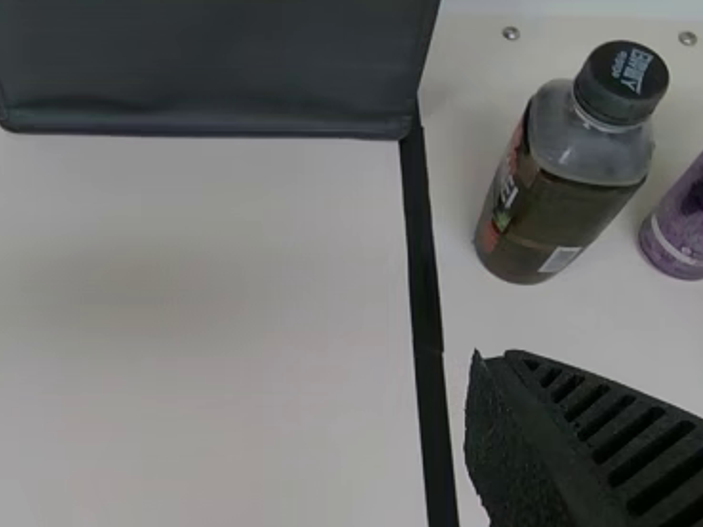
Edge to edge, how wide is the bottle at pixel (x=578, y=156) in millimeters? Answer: 69
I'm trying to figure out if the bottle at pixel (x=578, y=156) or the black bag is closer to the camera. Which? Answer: bottle
